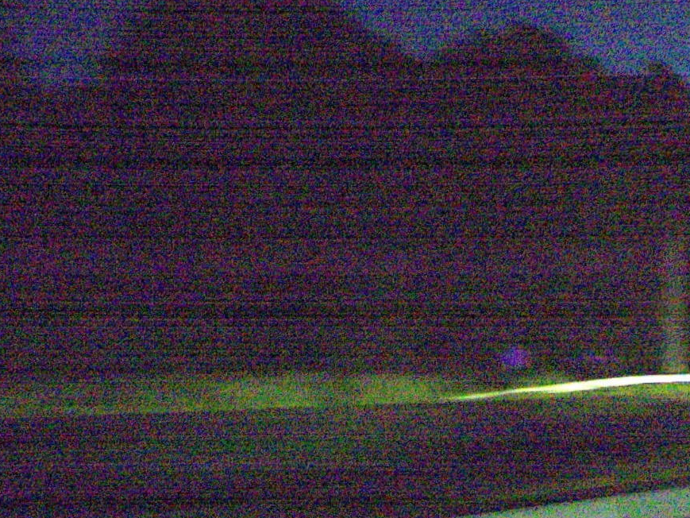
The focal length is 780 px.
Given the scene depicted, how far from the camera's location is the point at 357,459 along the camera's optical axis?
14.2 ft

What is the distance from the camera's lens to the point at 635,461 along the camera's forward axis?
262 inches

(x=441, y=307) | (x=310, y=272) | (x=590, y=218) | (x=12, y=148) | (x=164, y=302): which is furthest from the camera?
(x=590, y=218)

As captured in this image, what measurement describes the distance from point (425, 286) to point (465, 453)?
94.0 feet

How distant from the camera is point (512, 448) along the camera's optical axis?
24.3ft

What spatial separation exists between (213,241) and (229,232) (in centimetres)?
69

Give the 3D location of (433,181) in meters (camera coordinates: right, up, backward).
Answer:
(3.65, 3.08, -33.68)

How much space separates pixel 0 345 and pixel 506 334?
22195mm

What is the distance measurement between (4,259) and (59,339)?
3041 mm

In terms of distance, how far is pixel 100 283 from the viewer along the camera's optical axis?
88.5 ft

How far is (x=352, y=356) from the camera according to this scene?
99.0 feet

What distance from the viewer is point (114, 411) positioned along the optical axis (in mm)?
21189

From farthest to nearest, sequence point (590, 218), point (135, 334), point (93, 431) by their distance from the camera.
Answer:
point (590, 218)
point (135, 334)
point (93, 431)

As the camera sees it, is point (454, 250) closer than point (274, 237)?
No

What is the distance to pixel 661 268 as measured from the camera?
44289mm

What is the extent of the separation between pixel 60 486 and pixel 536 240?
111 ft

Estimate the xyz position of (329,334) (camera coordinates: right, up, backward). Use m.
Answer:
(-0.67, -2.93, -31.35)

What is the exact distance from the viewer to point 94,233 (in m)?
28.6

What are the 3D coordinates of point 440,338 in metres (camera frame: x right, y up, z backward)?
(4.14, -3.42, -34.63)

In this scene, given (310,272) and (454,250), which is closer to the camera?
(310,272)

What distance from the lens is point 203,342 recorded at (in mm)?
28005

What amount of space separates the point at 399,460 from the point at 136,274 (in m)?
23.5
